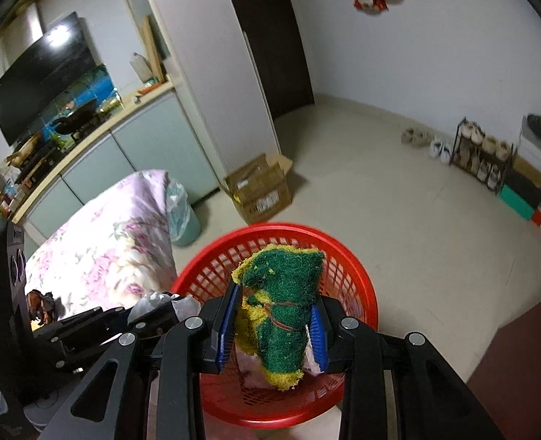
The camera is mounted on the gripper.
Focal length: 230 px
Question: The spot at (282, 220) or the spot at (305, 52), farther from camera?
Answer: The spot at (305, 52)

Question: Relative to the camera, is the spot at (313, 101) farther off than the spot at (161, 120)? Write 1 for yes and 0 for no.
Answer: 1

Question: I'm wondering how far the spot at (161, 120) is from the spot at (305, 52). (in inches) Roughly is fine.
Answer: ~64 inches

